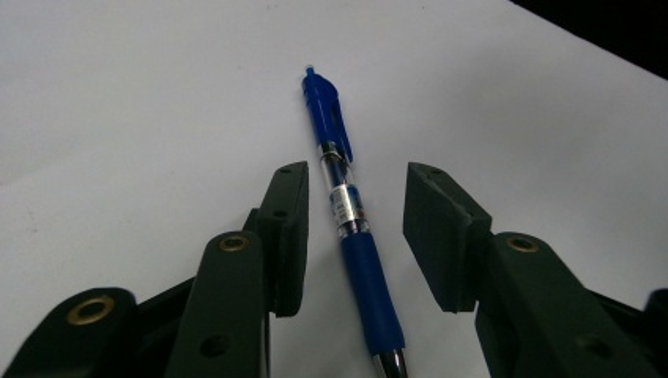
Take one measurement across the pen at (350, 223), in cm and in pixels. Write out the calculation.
Real span ≈ 1.1 cm
Opposite edges: (338, 227), (366, 219)
Apparent span = √((366 - 338)² + (227 - 219)²) = 29 px
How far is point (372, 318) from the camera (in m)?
0.111
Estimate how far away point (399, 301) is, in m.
0.121
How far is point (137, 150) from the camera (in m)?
0.142
